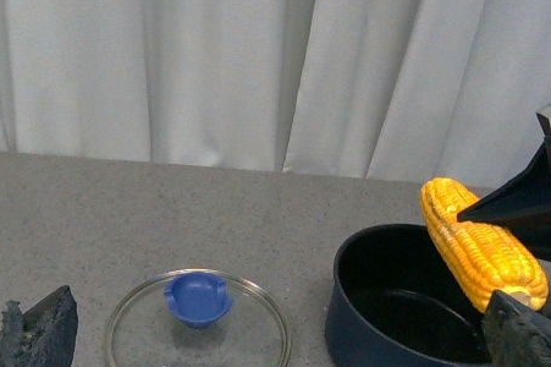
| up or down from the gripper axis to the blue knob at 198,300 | down |
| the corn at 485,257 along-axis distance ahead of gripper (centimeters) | 16 |
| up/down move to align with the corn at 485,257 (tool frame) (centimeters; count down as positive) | 10 |
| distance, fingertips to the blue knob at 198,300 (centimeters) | 34 |
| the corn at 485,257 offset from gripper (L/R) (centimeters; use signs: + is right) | 14 |
